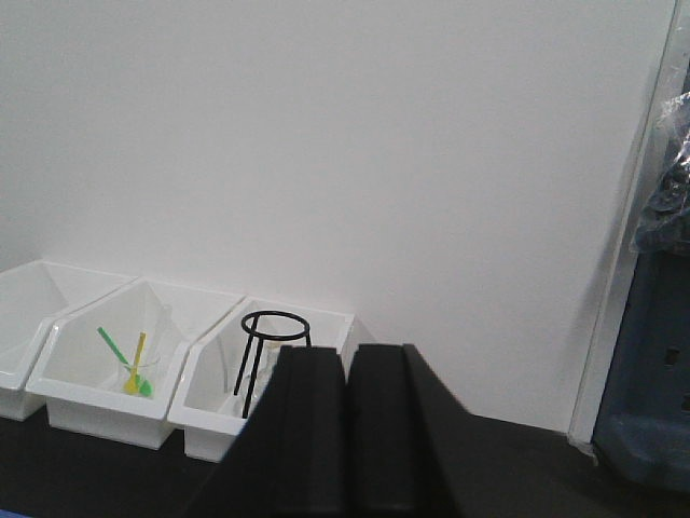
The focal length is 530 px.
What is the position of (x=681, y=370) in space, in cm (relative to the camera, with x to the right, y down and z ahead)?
(41.4, 15.5, 65.3)

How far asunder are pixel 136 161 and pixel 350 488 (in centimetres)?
73.2

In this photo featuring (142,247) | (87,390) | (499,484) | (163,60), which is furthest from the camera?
(142,247)

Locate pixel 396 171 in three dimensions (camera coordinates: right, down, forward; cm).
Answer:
(6.9, -9.3, 68.5)

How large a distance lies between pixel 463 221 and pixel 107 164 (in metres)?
0.490

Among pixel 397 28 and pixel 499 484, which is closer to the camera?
pixel 499 484

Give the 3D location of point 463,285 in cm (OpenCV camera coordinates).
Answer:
(15.9, 5.6, 70.3)

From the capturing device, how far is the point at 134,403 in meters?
0.547

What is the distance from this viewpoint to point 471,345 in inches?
28.28

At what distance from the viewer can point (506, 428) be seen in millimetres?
711

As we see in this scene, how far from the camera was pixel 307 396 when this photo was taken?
94mm

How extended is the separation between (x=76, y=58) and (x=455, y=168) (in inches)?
20.55

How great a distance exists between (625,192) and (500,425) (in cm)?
34.1

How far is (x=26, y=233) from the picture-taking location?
30.76 inches

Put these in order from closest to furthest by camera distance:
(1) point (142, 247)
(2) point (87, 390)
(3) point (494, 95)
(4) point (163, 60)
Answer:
(2) point (87, 390) → (3) point (494, 95) → (4) point (163, 60) → (1) point (142, 247)

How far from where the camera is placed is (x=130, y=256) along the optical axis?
76.5cm

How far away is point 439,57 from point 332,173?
0.193 m

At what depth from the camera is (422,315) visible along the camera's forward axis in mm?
720

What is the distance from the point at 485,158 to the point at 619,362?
303 millimetres

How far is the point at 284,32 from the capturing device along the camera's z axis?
67.0 centimetres

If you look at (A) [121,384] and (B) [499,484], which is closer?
(B) [499,484]

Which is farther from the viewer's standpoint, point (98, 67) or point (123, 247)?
point (123, 247)

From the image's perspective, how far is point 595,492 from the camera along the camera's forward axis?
23.77 inches
